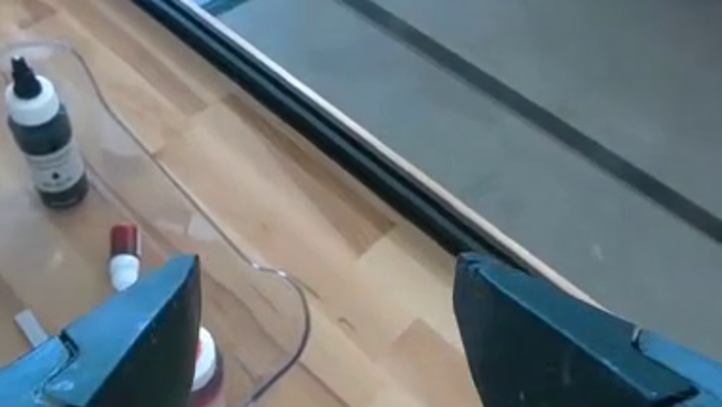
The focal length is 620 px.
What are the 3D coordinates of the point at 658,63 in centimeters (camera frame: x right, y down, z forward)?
(98.5, -47.2, 218.0)

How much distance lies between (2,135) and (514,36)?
1942mm

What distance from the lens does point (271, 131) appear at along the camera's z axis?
1.562 ft

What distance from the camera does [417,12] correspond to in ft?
6.974

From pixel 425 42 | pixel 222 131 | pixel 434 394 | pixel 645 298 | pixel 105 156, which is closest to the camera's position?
pixel 434 394

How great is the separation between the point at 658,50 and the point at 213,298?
7.294 feet

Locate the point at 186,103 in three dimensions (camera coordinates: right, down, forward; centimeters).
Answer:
(-13.9, -8.0, 47.8)

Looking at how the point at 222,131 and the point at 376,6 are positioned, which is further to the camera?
the point at 376,6

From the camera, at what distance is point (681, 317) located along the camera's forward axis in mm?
1581

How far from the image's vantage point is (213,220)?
1.372 ft

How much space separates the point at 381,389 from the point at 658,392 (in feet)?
1.049

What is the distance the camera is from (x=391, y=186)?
44.5cm

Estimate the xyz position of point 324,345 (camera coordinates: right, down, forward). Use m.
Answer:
(-0.023, 0.087, 0.381)

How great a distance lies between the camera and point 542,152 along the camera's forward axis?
182.7 centimetres

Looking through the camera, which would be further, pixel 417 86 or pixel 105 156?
pixel 417 86

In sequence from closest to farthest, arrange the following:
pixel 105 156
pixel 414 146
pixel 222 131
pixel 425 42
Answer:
1. pixel 105 156
2. pixel 222 131
3. pixel 414 146
4. pixel 425 42

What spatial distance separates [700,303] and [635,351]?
1744mm

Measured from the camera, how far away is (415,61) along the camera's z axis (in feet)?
6.473

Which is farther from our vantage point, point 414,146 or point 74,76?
point 414,146

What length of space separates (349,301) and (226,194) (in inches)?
4.59

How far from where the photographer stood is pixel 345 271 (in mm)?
414

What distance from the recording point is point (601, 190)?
1.782 meters

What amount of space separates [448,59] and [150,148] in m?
1.666
